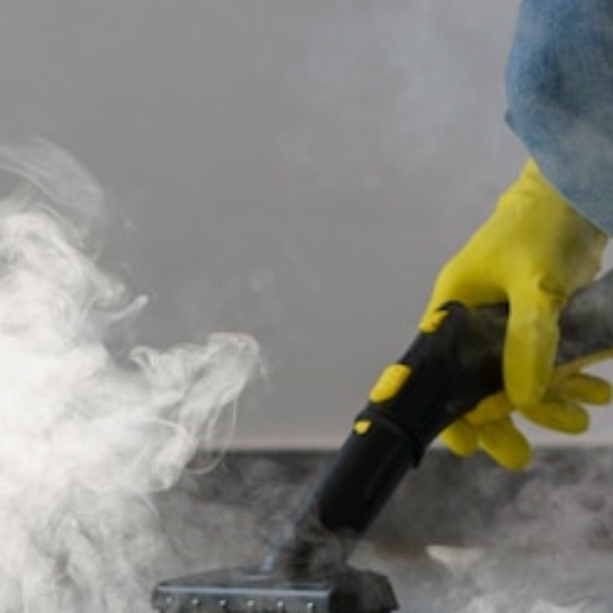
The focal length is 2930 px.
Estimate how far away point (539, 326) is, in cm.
169.6
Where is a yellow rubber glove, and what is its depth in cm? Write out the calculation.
Location: (534, 301)
Edges: (517, 467), (532, 162)
Size in pixels = sqrt((532 - 517)**2 + (467 - 162)**2) = 305 px
Actual size ~ 18.2 cm
Distance from the camera = focal length * actual size / size in pixels = 2930 * 18.2 / 305 = 174.8 cm
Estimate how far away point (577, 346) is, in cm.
173.3
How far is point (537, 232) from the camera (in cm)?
176.6
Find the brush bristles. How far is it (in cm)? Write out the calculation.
Location: (279, 604)
Edges: (155, 604), (395, 604)
Size in pixels = 395 - 155 = 240 px
Actual size ~ 12.7 cm
Distance from the camera = focal length * actual size / size in pixels = 2930 * 12.7 / 240 = 155.0 cm
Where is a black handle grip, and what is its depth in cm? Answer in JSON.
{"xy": [440, 403], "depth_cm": 166.2}
